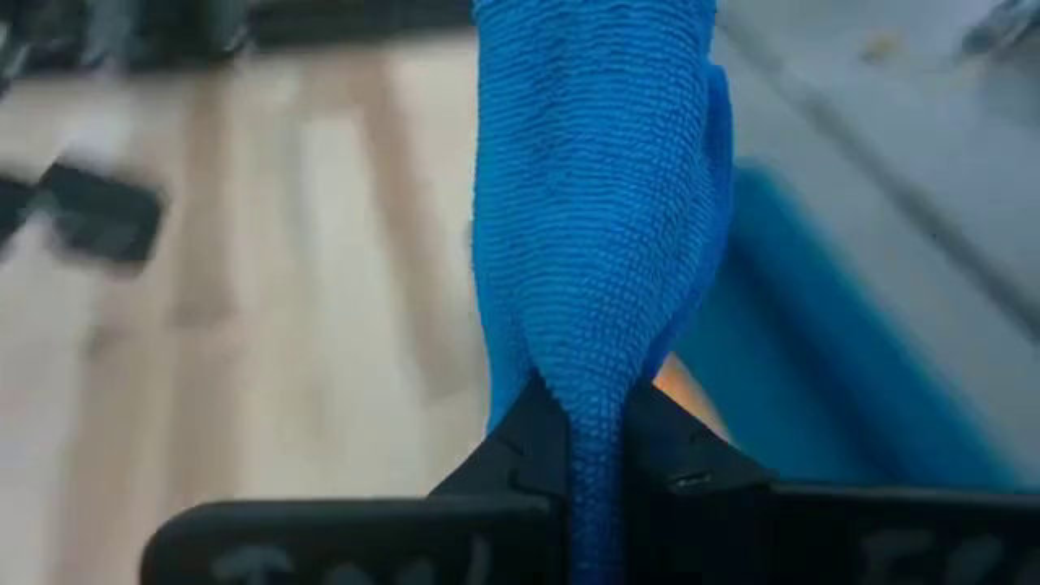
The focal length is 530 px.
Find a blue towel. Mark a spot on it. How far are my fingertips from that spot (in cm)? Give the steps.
Where the fingertips would meet: pixel (568, 383), depth ≈ 10.9 cm
Blue towel: pixel (605, 197), depth ≈ 9.3 cm
Ahead = object depth − fingertip depth = 9.3 − 10.9 = -1.6 cm
Right of the fingertips ≈ 0.5 cm
Down from the fingertips ≈ -3.6 cm
Straight-line distance = √(ahead² + right² + down²) = √((-1.6)² + 0.5² + (-3.6)²) = 4.0 cm
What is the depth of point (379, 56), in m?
0.443
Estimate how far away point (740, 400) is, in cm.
26.1
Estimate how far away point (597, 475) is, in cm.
8.1
